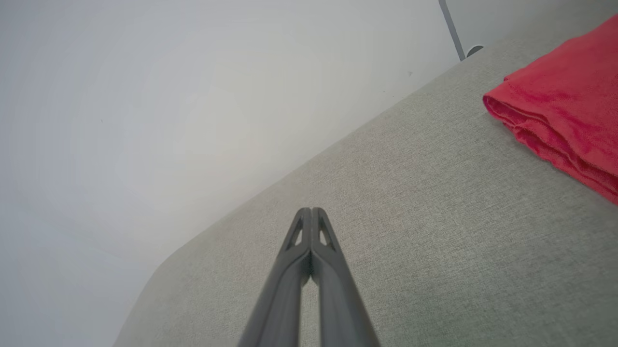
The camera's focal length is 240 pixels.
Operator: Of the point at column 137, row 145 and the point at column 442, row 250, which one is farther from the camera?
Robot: the point at column 137, row 145
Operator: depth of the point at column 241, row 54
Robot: around 50.5 centimetres
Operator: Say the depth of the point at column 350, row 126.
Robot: around 59.8 centimetres
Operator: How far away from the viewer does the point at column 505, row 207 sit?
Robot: around 16.1 centimetres
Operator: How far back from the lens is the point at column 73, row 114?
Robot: around 57.1 centimetres
